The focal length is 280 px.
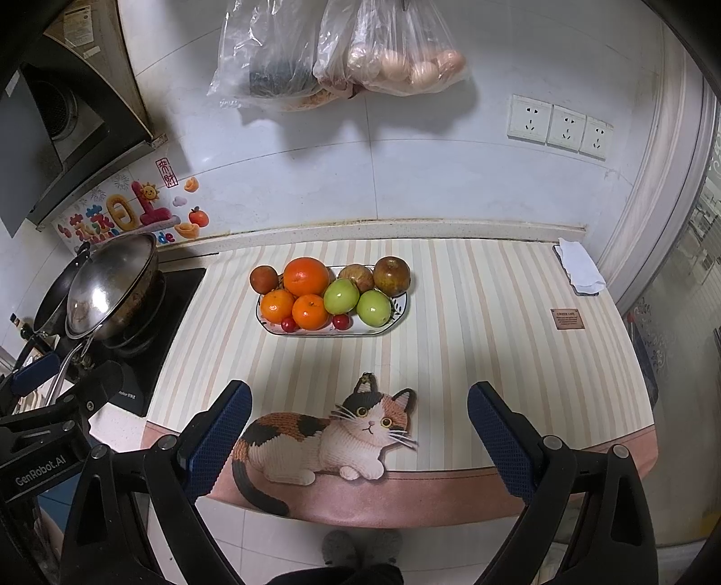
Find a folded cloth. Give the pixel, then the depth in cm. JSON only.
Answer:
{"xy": [578, 265], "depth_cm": 48.0}

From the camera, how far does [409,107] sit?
0.388m

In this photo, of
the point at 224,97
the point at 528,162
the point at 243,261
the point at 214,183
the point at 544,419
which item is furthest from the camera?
the point at 243,261

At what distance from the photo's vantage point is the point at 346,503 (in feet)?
1.003

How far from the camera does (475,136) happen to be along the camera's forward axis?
0.414m

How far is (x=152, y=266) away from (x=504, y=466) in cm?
64.3

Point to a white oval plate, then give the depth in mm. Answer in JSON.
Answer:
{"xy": [396, 315], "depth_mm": 464}

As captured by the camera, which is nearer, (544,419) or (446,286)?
(544,419)

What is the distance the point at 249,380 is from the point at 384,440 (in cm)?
24.4

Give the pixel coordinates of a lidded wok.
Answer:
(111, 288)

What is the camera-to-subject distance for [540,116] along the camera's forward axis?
34.5cm

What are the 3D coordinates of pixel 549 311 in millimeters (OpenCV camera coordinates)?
(372, 13, 450)

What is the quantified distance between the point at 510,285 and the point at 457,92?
14.99 inches

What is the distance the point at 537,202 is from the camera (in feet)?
1.654

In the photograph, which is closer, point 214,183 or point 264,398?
point 264,398

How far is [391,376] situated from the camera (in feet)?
1.378

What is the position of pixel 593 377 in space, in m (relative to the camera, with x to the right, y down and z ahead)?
(0.419, 0.129, 0.351)

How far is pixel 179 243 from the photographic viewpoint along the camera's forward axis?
66.8 cm

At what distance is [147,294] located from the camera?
470 mm

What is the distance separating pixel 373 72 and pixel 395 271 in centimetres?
31.3
